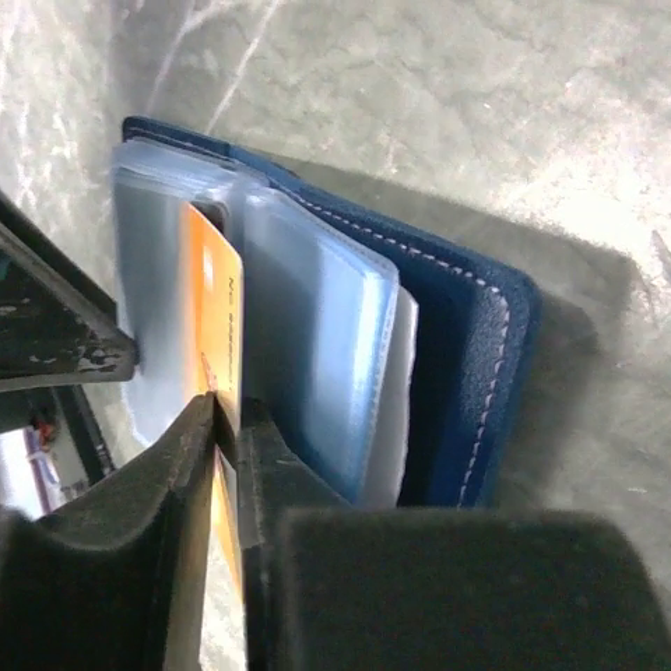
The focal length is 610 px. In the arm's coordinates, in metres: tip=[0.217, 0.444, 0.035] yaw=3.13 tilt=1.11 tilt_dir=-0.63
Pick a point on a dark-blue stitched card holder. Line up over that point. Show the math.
Dark-blue stitched card holder: pixel (477, 297)
Spot straight below the gripper: (294, 391)
Offset right in the image: about 0.056 m
Offset up in the image: about 0.038 m
Image right, in the arm's axes = (cos(yaw), sin(yaw)) = (cos(3.13), sin(3.13)) = (-1.000, 0.012)
Image up, in the arm's axes = (-sin(yaw), cos(yaw)) = (-0.012, -1.000)
Move = offset right * image right + offset up * image up = 0.056 * (-1.000, 0.012) + 0.038 * (-0.012, -1.000) = (-0.056, -0.037) m
New position = tip + move = (0.217, 0.444) + (-0.056, -0.037) = (0.161, 0.407) m
Length of the move = sqrt((-0.056)^2 + (-0.037)^2) = 0.067 m
Lined up to begin with (within 0.02 m)? 0.067 >= 0.02, so no
